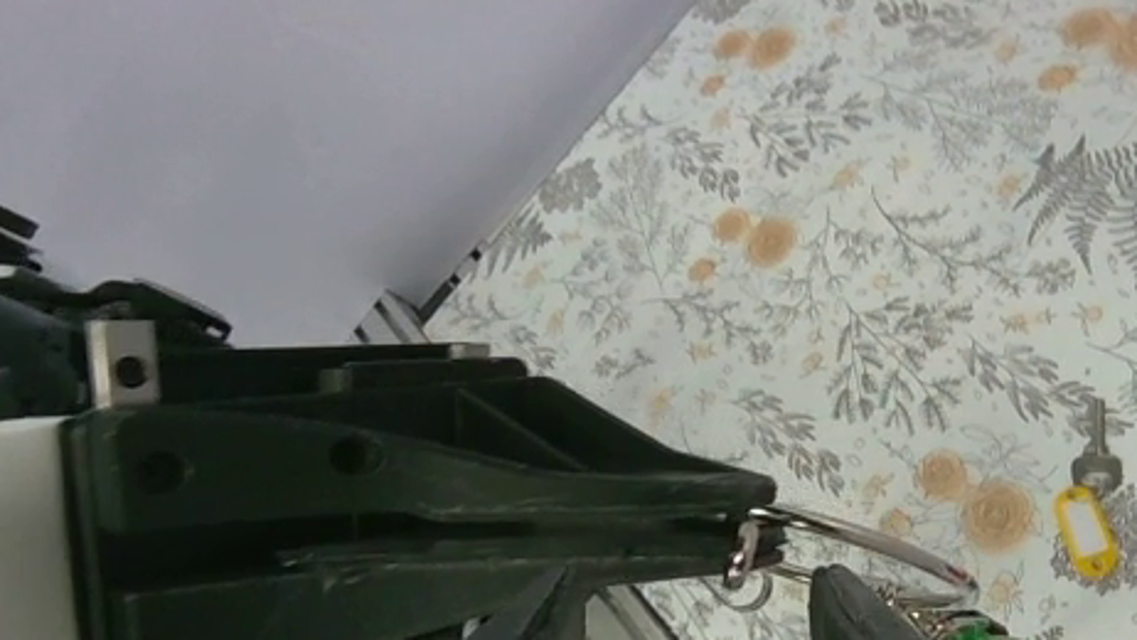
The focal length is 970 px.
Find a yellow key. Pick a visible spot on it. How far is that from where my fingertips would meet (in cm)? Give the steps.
Where the fingertips would meet: at (698, 579), depth ≈ 14.9 cm
Yellow key: at (1079, 510), depth ≈ 49.9 cm
Ahead = object depth − fingertip depth = 49.9 − 14.9 = 35.0 cm
Right of the fingertips ≈ 19.6 cm
Down from the fingertips ≈ 0.8 cm
Total distance = √(ahead² + right² + down²) = √(35.0² + 19.6² + 0.8²) = 40.1 cm
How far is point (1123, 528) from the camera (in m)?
0.489
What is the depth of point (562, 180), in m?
0.812
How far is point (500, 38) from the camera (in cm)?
80.6
